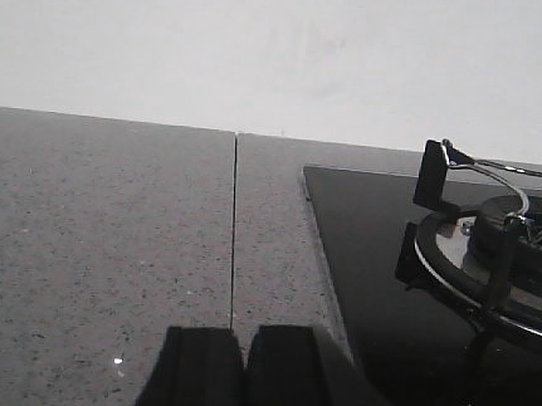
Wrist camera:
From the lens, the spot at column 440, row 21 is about 623 mm away.
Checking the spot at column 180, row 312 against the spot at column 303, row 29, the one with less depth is the spot at column 180, row 312.
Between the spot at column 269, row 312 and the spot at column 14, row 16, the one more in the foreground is the spot at column 269, row 312.
